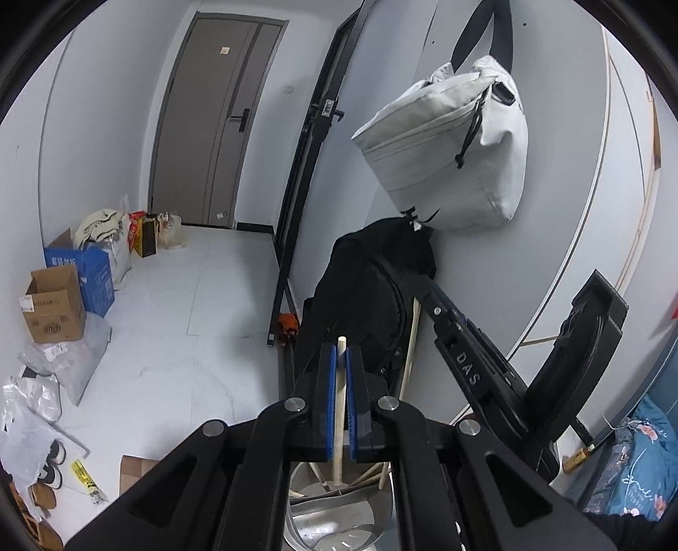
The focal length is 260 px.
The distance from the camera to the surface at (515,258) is 30.5 centimetres.
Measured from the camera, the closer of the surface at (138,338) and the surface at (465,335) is the surface at (465,335).
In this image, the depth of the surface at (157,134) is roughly 149.3 centimetres.
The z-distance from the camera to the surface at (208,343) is 102.2 centimetres.
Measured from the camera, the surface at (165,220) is 151.1 centimetres away.
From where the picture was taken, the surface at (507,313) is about 31.4 centimetres away.
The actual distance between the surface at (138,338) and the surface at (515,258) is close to 128.1 centimetres.
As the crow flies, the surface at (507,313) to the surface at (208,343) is 109.2 centimetres.
